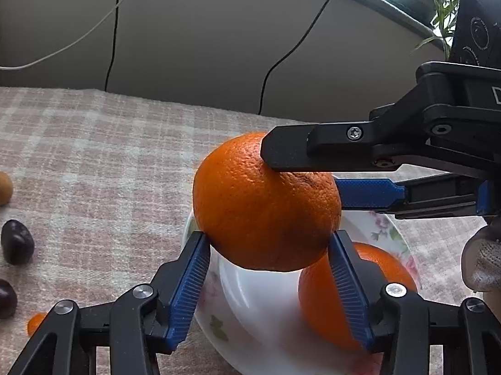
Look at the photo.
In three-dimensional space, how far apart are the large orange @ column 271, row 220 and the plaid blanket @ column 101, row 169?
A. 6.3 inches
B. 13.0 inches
A
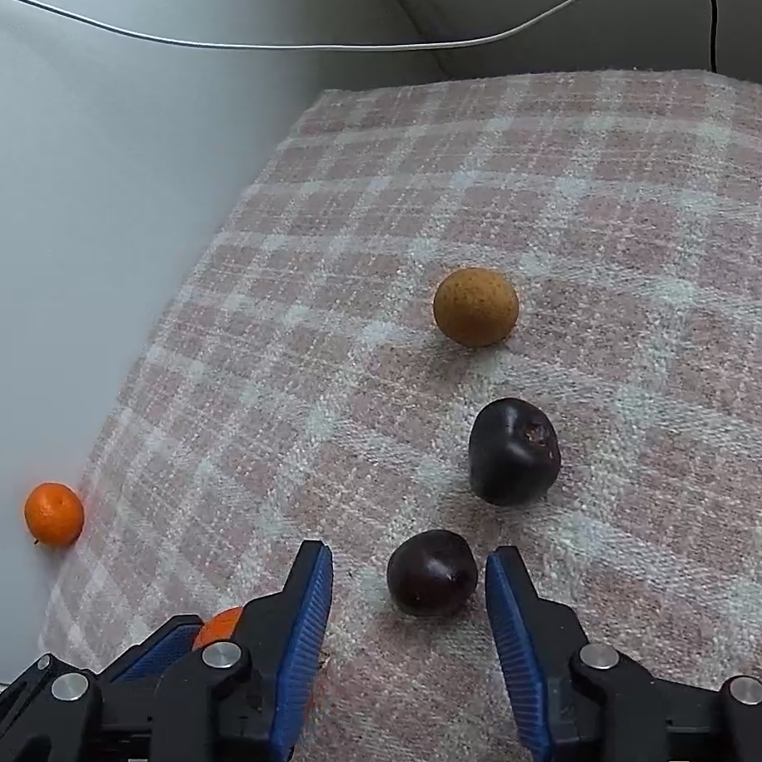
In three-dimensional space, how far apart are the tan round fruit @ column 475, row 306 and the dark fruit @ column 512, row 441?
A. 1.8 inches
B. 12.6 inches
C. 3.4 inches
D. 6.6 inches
A
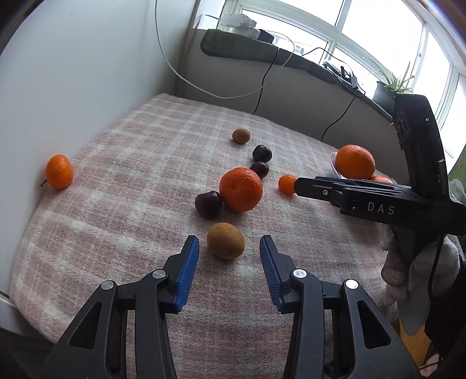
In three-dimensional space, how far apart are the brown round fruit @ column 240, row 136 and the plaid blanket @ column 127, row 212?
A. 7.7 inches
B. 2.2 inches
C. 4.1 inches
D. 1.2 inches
A
